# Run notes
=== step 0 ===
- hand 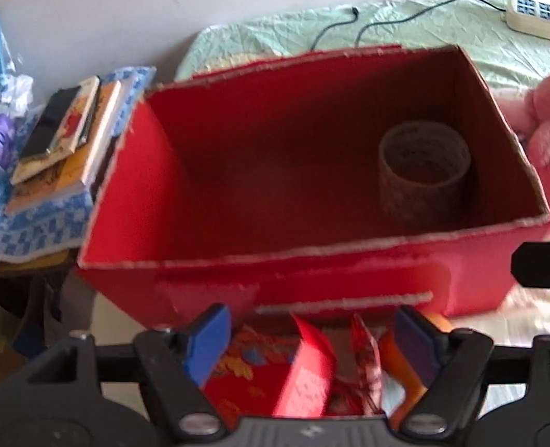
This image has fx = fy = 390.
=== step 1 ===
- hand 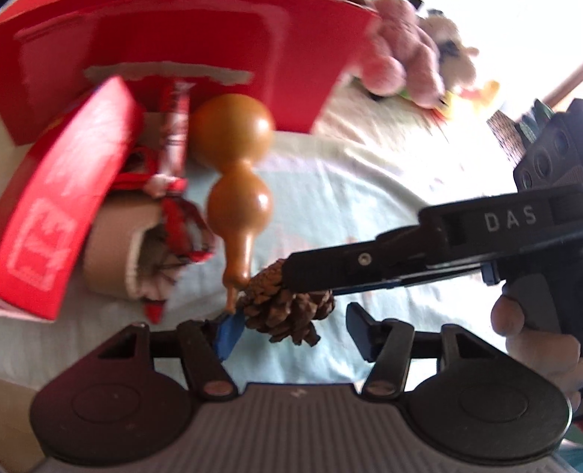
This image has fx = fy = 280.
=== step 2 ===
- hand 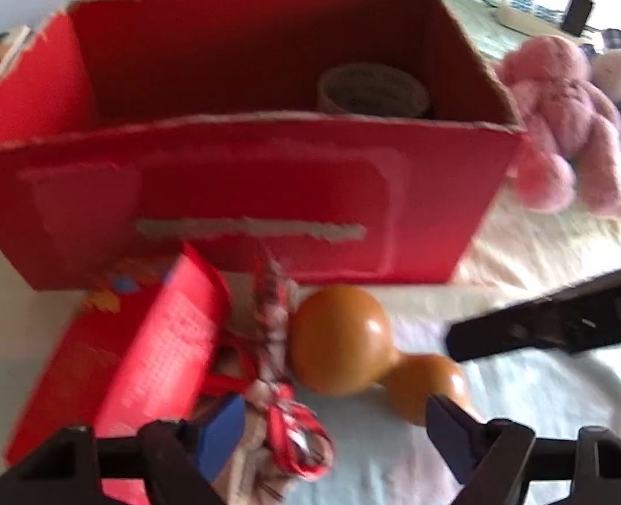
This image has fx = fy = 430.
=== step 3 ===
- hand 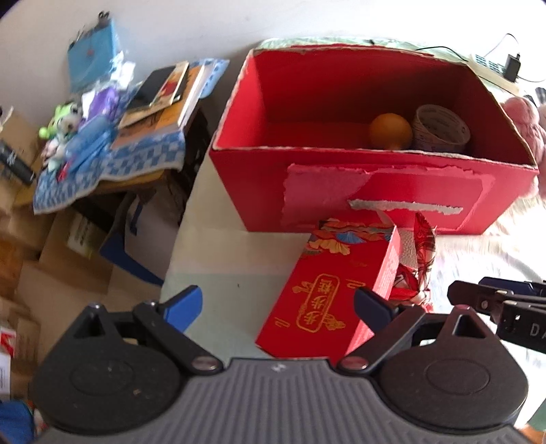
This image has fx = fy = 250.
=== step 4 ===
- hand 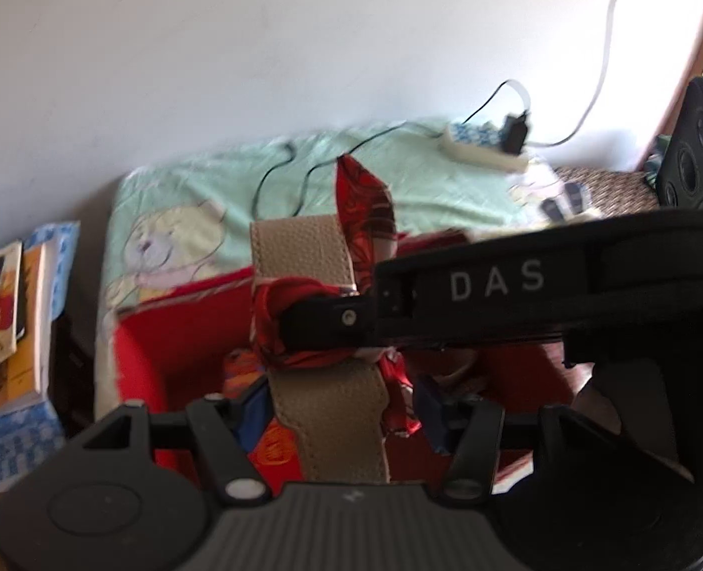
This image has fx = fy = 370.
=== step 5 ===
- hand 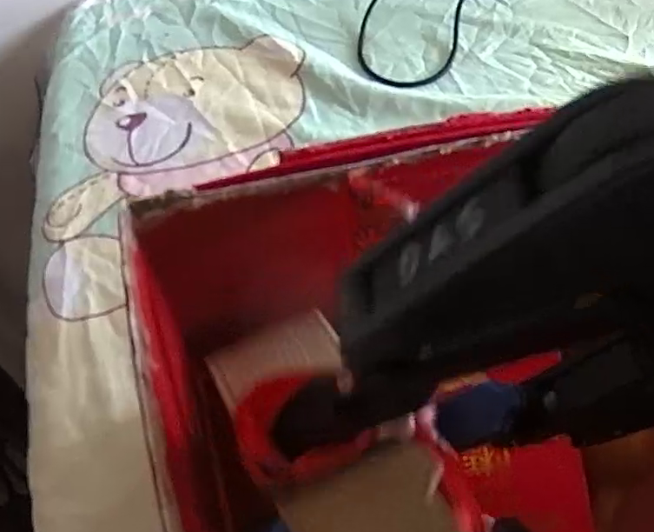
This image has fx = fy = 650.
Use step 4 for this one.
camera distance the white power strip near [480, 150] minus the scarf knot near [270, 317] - 18.4 inches.
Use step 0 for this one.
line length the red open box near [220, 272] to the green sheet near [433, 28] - 21.4 inches.
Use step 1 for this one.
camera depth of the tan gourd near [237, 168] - 6.2 inches.
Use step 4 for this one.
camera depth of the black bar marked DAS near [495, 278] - 2.7 inches.
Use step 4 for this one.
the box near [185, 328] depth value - 10.7 inches.
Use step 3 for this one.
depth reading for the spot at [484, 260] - 9.0 inches.
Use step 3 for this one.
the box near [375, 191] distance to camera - 7.7 inches.
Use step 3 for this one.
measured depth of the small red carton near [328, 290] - 7.4 inches.
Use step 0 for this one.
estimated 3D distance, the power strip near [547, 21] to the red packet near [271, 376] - 25.5 inches.
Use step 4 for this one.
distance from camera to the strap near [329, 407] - 5.0 inches.
